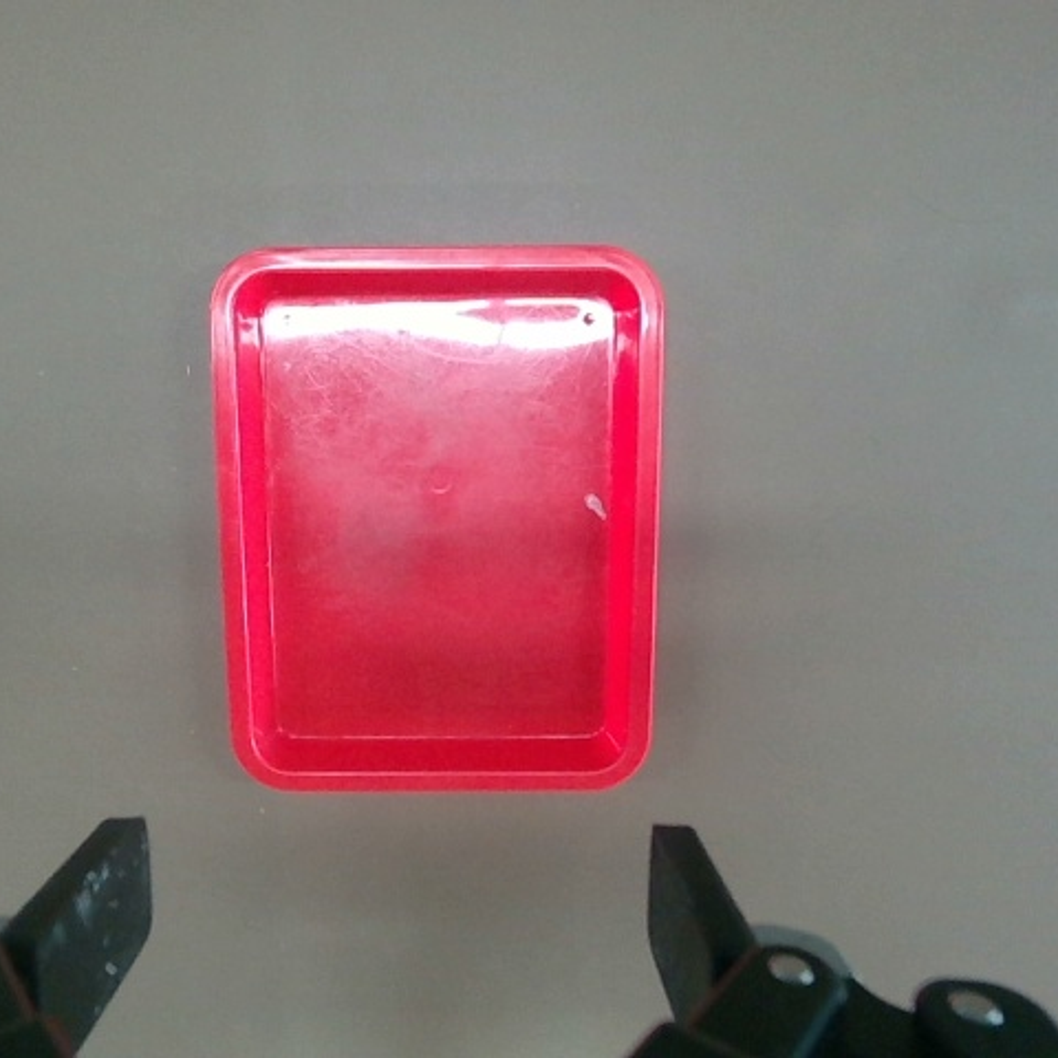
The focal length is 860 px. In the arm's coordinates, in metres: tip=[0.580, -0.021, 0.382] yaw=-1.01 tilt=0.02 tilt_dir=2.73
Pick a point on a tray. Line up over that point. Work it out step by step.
Tray: pixel (439, 519)
Where the gripper would land: (451, 549)
Gap right in the image ≈ -0.007 m
Gap up in the image ≈ 0.020 m
Image right, in the arm's axes = (cos(yaw), sin(yaw)) = (cos(-1.01), sin(-1.01)) = (0.532, -0.847)
Image up, in the arm's axes = (-sin(yaw), cos(yaw)) = (0.847, 0.532)
Move = gap right × image right + gap up × image up = -0.007 × (0.532, -0.847) + 0.020 × (0.847, 0.532) = (0.013, 0.017) m
Goal = tip + move = (0.580, -0.021) + (0.013, 0.017) = (0.593, -0.004) m
Length of the move = √(0.013² + 0.017²) = 0.021 m
Lined up to begin with (within 0.02 m)? 0.021 ≥ 0.02, so no
